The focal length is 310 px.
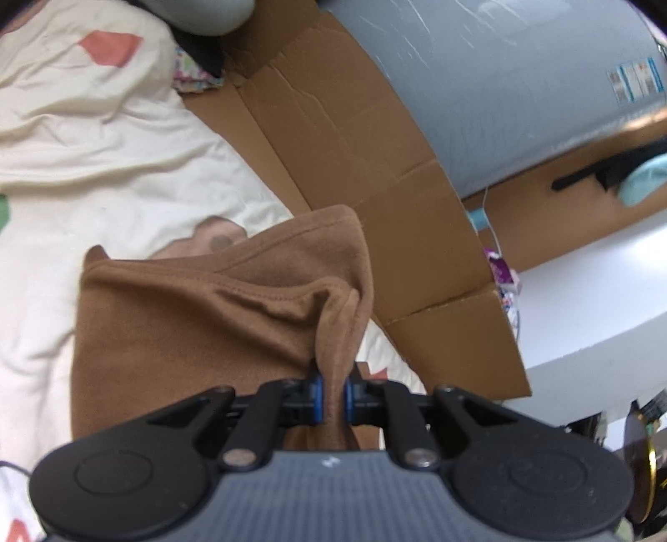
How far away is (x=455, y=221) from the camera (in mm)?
413

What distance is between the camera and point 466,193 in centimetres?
46.5

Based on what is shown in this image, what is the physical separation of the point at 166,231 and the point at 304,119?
307mm

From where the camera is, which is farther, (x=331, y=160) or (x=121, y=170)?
(x=331, y=160)

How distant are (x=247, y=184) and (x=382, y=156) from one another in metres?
0.202

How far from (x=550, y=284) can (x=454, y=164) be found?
42.1 cm

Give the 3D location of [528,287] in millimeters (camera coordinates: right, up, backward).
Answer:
(491, 9, -649)

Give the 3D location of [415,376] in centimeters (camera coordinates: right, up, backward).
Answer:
(14.8, -15.1, -50.8)

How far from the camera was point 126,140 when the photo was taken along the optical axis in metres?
0.219

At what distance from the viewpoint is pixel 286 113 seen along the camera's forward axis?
436mm

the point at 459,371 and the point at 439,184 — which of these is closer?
the point at 439,184

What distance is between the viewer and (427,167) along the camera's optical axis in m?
0.397

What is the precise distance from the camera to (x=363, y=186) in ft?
1.462

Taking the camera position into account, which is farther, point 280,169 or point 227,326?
point 280,169

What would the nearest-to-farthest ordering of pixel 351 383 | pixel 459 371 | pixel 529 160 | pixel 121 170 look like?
pixel 351 383
pixel 121 170
pixel 529 160
pixel 459 371

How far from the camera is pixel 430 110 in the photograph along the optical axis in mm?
388

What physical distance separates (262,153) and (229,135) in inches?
2.64

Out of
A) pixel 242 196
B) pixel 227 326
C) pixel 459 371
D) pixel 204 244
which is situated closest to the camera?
pixel 227 326

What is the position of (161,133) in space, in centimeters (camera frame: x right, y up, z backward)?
(-18.1, 16.7, -25.6)

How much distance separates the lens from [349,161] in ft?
1.433

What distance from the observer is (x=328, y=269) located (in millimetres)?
158

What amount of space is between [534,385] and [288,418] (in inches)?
22.62

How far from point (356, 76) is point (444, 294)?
36.5 cm
